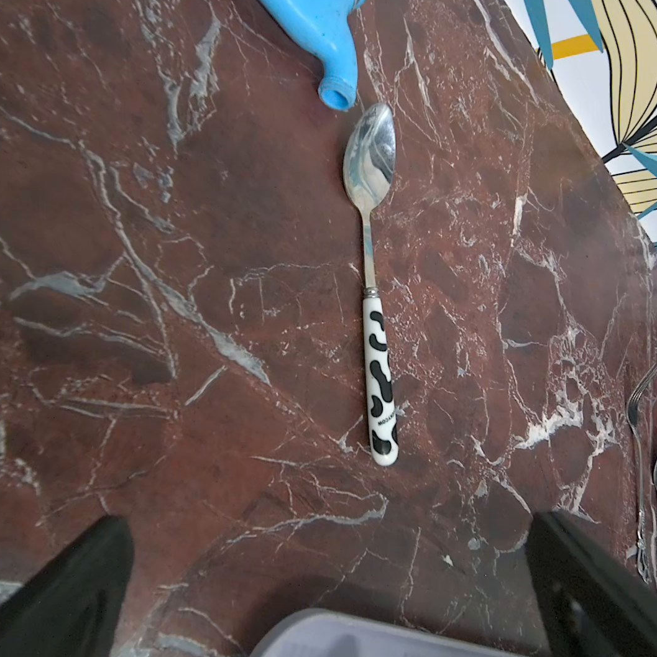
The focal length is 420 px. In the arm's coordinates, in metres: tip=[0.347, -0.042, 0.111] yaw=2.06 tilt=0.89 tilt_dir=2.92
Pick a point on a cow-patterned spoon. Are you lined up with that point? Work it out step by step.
Cow-patterned spoon: at (378, 374)
Going straight down, the gripper lands at: (180, 458)
Gap right in the picture ≈ 0.097 m
Gap up in the picture ≈ 0.030 m
Picture right, in the arm's axes = (cos(yaw), sin(yaw)) = (cos(2.06), sin(2.06)) = (-0.470, 0.883)
Picture up, in the arm's axes = (-sin(yaw), cos(yaw)) = (-0.883, -0.470)
Move = gap right × picture right + gap up × picture up = 0.097 × (-0.470, 0.883) + 0.030 × (-0.883, -0.470) = (-0.072, 0.072) m
Target = tip + move = (0.347, -0.042) + (-0.072, 0.072) = (0.275, 0.030) m
Distance to move = √((-0.072)² + 0.072²) = 0.102 m
Lined up (within 0.02 m)? 0.102 ≥ 0.02, so no
